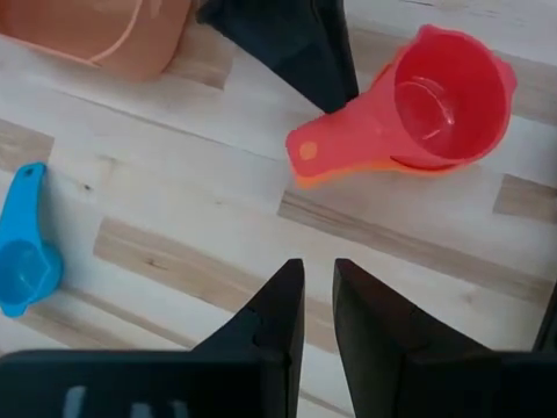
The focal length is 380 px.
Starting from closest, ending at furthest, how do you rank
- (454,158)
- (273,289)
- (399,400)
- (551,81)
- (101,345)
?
(399,400) → (273,289) → (454,158) → (551,81) → (101,345)

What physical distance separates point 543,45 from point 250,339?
1.103 feet

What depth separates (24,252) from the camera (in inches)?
13.24

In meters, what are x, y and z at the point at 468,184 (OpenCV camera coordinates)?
(0.148, -0.019, 0.288)

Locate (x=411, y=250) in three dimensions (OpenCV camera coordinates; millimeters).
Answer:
(105, 33, 295)

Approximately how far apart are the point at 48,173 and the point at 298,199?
24.3cm

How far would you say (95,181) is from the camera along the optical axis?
1.148 feet

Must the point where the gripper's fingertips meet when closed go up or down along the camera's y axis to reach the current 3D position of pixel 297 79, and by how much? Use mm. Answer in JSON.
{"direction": "up", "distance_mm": 88}

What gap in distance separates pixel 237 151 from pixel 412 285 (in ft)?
0.597

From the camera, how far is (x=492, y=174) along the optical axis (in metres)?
0.285

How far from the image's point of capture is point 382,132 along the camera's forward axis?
0.234 metres

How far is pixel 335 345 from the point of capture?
0.303 m

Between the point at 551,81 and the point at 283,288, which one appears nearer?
the point at 283,288

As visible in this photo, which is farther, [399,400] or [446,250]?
[446,250]

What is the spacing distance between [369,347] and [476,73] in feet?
0.726

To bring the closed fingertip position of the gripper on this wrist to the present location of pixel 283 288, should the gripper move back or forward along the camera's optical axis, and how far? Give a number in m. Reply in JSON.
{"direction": "back", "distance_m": 0.025}

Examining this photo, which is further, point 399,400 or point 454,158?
point 454,158

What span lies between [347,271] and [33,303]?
33.9 centimetres

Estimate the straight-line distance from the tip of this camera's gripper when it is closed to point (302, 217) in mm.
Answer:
204

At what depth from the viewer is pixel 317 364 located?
304mm

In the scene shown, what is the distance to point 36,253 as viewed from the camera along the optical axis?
33.5 centimetres

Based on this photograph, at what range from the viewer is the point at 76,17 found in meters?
0.359

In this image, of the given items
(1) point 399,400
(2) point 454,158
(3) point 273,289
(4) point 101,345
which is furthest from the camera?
(4) point 101,345

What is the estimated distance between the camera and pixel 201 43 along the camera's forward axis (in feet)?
1.104

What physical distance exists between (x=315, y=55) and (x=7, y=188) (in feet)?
1.114

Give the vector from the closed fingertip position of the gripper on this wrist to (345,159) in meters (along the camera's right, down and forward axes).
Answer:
(0.033, -0.053, 0.144)

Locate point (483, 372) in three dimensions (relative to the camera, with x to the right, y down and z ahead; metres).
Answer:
(0.021, 0.017, 0.038)
